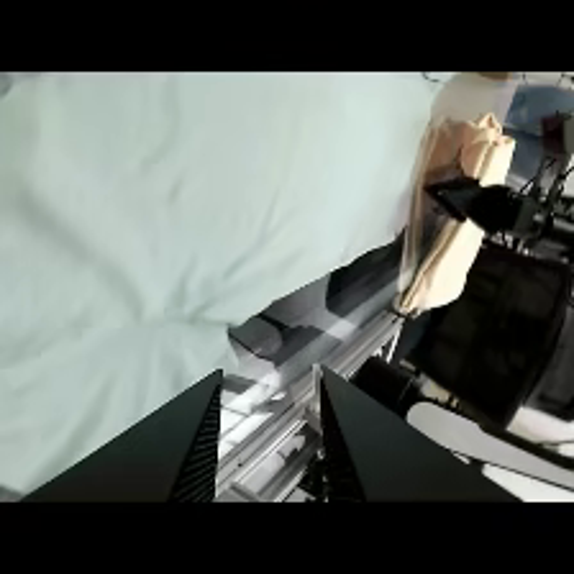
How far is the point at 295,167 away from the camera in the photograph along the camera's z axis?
0.516 metres

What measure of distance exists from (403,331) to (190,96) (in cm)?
86.5

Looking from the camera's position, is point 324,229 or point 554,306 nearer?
point 324,229

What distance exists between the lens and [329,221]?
0.634 meters

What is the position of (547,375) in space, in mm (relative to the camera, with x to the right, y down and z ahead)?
(817, 230, 1799)

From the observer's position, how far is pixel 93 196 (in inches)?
12.59

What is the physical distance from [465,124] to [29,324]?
81.2 cm

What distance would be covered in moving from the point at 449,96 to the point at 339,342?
36.4 centimetres

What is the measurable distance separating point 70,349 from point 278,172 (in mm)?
226

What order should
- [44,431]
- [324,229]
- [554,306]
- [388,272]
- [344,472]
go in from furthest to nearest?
[554,306] → [388,272] → [324,229] → [44,431] → [344,472]

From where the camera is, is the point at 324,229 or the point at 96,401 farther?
the point at 324,229

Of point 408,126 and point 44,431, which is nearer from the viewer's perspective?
point 44,431

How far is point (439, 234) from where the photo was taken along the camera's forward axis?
102.0 cm

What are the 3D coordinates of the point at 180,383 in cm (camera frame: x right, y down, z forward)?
(-6.5, 6.4, 46.1)

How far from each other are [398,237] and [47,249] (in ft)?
2.182

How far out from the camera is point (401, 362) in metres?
1.234

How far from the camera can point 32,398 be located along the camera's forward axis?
0.336 meters

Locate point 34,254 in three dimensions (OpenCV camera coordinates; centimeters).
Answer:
(-11.4, -2.1, 30.2)

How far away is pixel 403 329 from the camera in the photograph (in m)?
1.131

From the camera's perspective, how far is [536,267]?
5.974ft

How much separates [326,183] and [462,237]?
1.629ft

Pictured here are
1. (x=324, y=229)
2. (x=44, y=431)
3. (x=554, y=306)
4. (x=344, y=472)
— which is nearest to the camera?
(x=344, y=472)

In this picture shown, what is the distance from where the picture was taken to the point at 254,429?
67.8 centimetres
